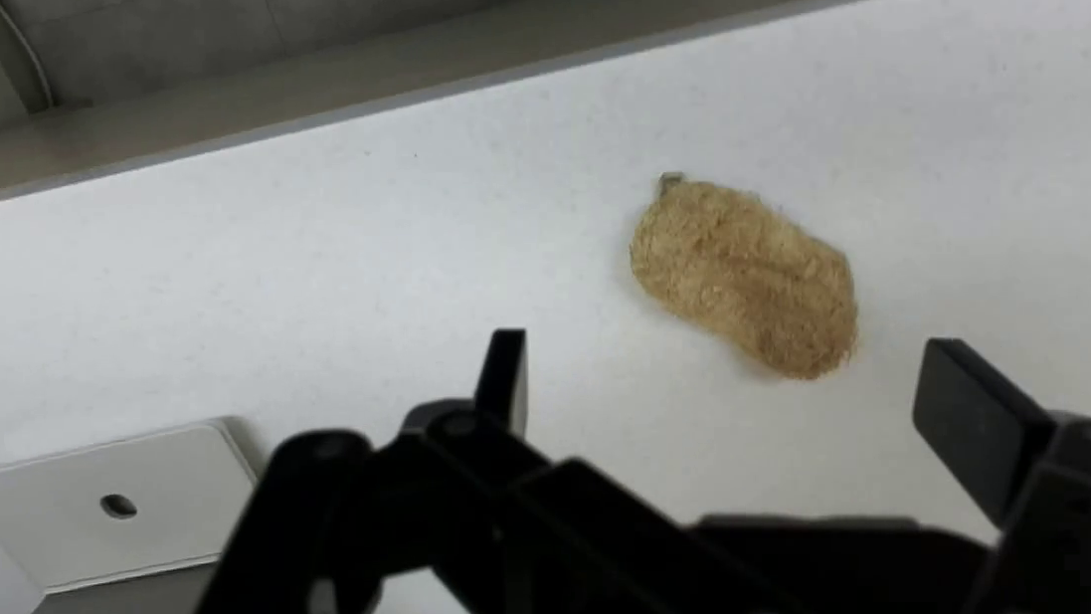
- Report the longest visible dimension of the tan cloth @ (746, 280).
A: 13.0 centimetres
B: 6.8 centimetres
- A
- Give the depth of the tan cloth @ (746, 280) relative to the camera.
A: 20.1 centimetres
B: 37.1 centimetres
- B
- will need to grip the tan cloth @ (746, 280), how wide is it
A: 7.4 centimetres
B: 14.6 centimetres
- A
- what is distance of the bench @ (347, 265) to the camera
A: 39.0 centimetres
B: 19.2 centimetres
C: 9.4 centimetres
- A
